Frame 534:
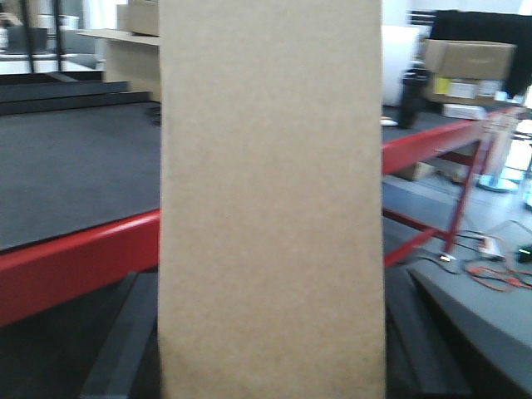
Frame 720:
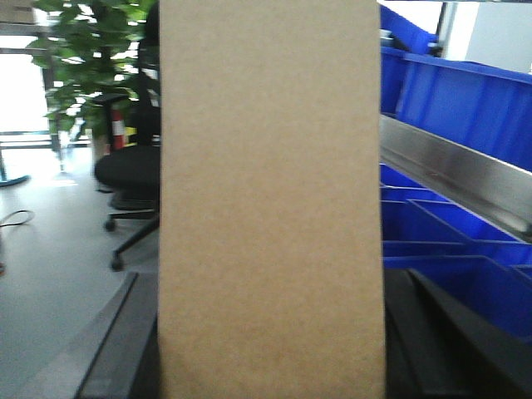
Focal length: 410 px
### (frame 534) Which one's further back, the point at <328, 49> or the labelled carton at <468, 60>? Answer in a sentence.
The more distant is the labelled carton at <468, 60>.

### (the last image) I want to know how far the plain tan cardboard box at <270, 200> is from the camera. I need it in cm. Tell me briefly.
Estimated at 8.4 centimetres.

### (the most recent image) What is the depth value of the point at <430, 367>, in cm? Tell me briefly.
7.3 centimetres.

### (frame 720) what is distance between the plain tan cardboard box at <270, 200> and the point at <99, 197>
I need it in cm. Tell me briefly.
Just about 259.4 centimetres.

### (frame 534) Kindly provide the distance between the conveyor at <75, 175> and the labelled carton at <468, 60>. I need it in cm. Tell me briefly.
Roughly 141.5 centimetres.

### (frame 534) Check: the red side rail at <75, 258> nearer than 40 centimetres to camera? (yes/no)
No.

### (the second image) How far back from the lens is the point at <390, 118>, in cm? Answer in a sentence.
That's 100.5 centimetres.

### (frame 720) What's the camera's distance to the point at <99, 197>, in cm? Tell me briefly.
Looks like 247.6 centimetres.

